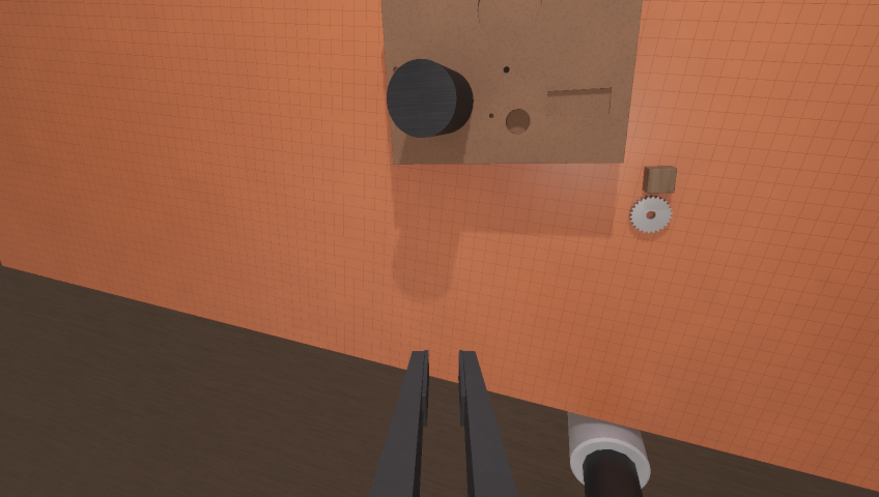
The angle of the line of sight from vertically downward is 25°.
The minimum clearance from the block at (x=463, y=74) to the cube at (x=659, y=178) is 3.0 cm.
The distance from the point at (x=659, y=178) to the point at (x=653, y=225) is 4.9 cm.
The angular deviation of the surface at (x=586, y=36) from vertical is 90°.
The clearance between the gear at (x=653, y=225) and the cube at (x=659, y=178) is 0.5 cm.
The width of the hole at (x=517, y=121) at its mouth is 2.1 cm.
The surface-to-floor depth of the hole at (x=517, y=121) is 1.2 cm.
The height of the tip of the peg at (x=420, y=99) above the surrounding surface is 6.4 cm.
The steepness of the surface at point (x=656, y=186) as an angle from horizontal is 1°.
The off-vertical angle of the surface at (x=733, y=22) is 90°.
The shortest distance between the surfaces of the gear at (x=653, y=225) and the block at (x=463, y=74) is 4.9 cm.
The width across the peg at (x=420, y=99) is 5.4 cm.
